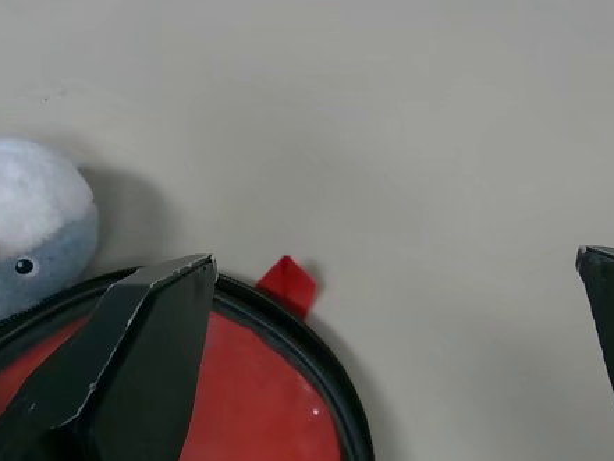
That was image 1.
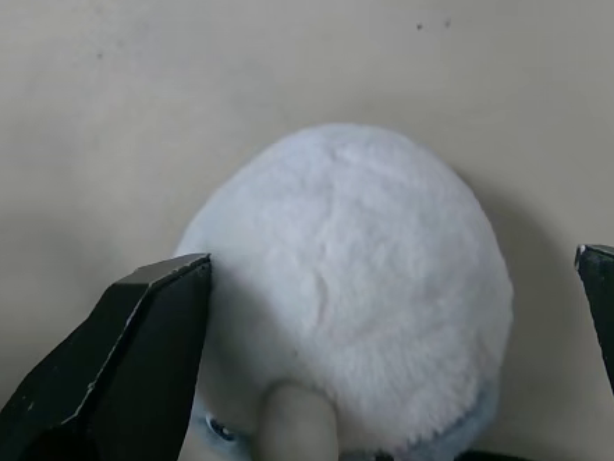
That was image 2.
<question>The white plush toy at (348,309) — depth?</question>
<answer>About 94mm.</answer>
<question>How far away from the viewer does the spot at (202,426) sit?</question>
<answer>About 97mm.</answer>
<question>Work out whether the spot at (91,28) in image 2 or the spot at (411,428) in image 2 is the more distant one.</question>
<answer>The spot at (91,28) in image 2.</answer>
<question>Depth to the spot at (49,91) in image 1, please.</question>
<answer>About 326mm.</answer>
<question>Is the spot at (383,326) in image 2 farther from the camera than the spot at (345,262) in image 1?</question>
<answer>Nope.</answer>
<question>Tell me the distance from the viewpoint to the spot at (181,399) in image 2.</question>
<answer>About 85mm.</answer>
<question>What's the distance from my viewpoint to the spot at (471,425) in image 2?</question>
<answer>About 97mm.</answer>
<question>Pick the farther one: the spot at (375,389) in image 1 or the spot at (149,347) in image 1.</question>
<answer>The spot at (375,389) in image 1.</answer>
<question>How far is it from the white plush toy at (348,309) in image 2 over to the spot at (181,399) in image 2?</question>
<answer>About 30mm.</answer>
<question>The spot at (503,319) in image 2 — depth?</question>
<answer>About 103mm.</answer>
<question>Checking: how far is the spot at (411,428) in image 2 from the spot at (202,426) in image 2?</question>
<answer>About 36mm.</answer>
